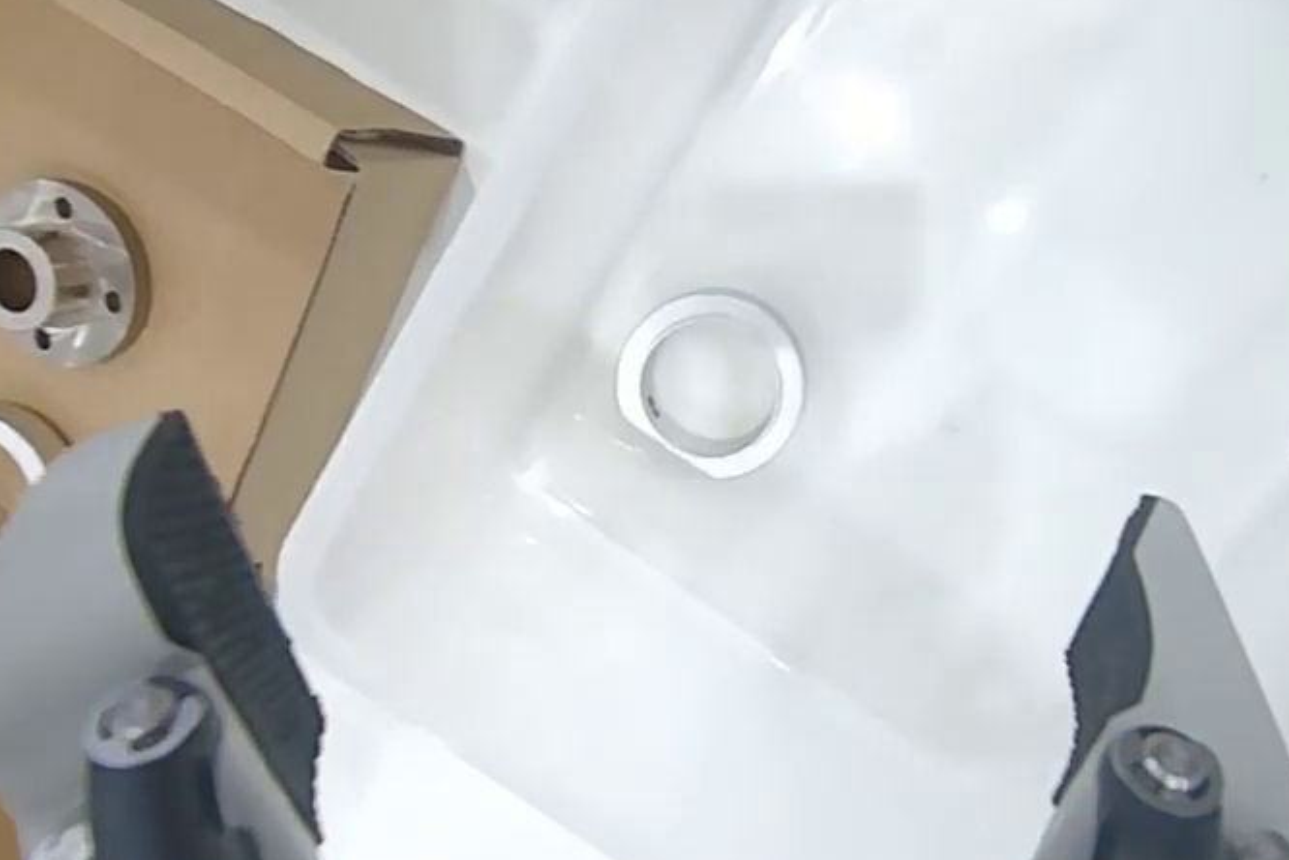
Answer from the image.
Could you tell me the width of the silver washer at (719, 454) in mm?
49 mm
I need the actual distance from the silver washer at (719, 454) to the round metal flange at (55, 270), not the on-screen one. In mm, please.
196 mm
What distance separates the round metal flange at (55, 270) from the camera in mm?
259 mm
